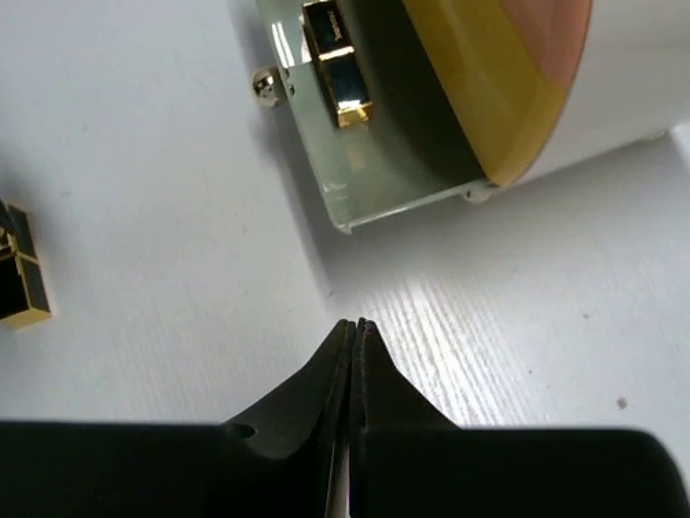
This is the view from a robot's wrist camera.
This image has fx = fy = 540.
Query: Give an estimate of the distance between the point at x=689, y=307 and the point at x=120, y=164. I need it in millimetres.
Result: About 381 millimetres apart.
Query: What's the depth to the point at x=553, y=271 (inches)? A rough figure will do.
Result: Close to 13 inches.
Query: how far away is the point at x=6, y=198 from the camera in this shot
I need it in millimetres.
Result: The point at x=6, y=198 sits about 368 millimetres away.
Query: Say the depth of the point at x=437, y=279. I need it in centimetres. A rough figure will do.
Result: I'd say 33 centimetres.
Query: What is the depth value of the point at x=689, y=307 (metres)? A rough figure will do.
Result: Depth: 0.32 metres.
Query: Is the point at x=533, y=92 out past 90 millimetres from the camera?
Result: yes
